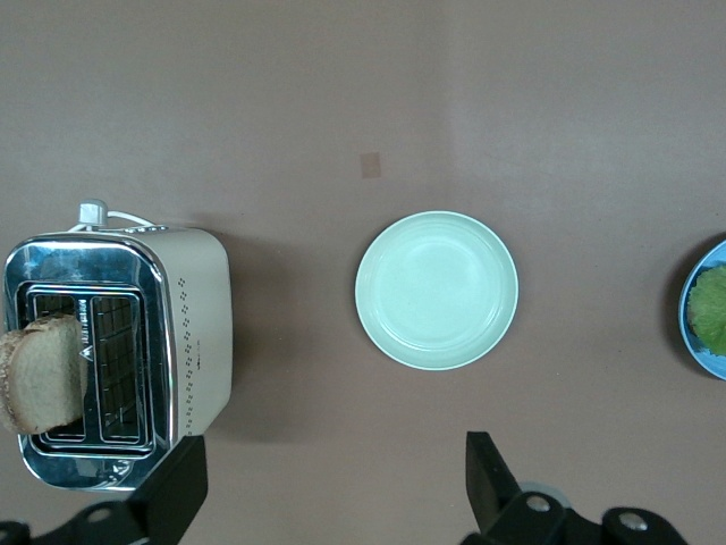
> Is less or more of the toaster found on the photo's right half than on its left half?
less
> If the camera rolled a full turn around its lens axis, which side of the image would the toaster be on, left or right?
left
